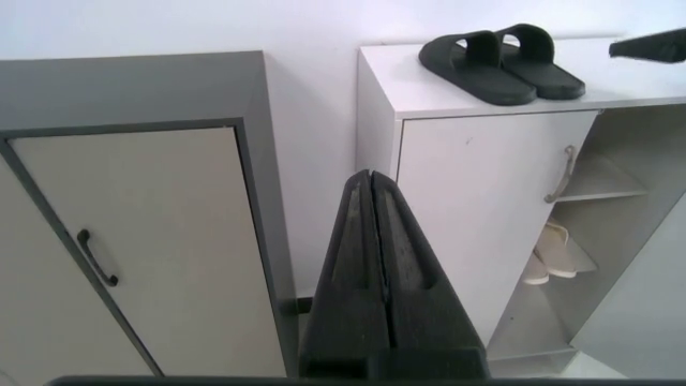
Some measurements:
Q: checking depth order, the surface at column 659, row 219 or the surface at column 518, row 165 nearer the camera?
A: The surface at column 518, row 165
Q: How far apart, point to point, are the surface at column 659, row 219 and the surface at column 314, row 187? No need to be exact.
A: 63 cm
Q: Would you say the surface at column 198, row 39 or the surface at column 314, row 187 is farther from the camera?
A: The surface at column 314, row 187
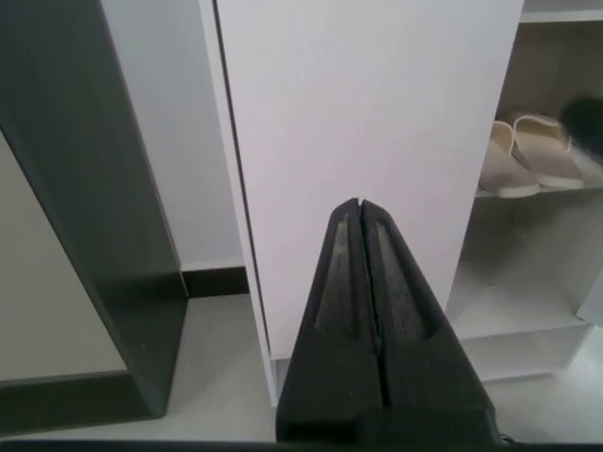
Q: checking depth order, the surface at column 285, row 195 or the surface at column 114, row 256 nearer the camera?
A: The surface at column 285, row 195
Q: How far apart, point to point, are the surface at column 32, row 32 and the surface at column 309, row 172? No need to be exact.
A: 29 cm
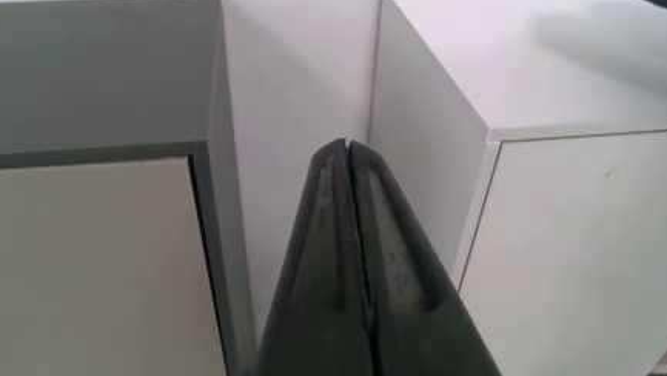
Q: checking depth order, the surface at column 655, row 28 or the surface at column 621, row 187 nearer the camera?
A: The surface at column 621, row 187
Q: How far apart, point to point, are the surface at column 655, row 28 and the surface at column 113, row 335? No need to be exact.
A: 52 cm
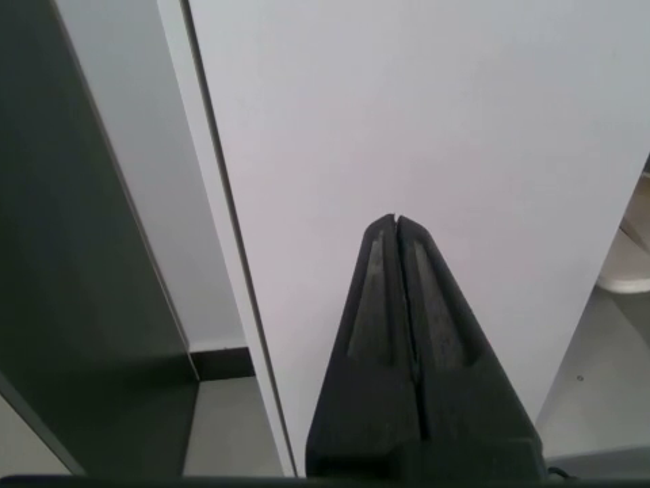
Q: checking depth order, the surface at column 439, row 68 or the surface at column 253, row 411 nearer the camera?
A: The surface at column 439, row 68
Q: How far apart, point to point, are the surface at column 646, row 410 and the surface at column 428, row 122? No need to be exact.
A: 50 cm
